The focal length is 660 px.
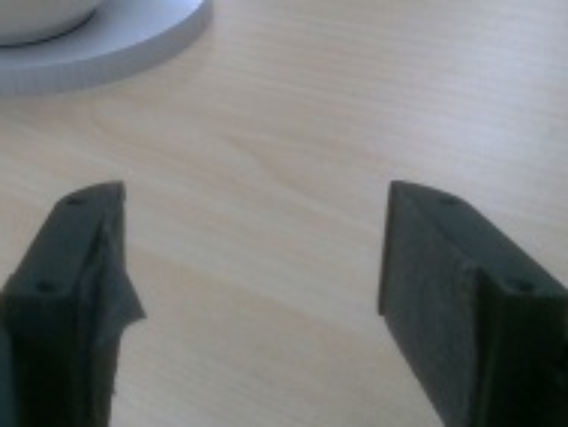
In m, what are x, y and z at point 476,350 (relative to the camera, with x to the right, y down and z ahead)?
(0.022, 0.016, 0.080)

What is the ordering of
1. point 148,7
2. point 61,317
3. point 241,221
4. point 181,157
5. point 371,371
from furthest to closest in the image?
1. point 148,7
2. point 181,157
3. point 241,221
4. point 371,371
5. point 61,317

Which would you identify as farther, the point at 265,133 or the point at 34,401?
the point at 265,133

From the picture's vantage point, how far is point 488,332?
7.8 centimetres

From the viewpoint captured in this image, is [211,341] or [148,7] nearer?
[211,341]

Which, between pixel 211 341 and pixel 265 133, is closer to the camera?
pixel 211 341

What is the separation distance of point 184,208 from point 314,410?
0.091 metres

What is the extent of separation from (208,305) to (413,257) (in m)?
0.114

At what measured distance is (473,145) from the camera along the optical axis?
0.263 metres

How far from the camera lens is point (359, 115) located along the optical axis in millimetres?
279

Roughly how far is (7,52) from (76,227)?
0.247 metres

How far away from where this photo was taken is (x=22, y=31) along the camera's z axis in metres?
0.288

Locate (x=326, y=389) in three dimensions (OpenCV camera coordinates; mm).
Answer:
(11, 47, 180)

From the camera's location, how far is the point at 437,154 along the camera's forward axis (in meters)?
0.258

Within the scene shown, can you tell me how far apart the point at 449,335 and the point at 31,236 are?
0.573 ft

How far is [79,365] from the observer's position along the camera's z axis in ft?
0.240

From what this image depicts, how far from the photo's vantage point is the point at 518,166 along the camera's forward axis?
25.3cm

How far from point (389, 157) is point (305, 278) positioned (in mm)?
71

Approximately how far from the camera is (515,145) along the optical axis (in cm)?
26.3

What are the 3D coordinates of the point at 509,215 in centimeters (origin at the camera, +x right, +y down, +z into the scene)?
(7.5, 0.0, 23.3)

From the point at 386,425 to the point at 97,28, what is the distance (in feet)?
0.772

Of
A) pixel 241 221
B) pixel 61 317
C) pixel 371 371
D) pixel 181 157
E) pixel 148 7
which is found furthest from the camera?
pixel 148 7

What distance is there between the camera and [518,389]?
0.079 meters
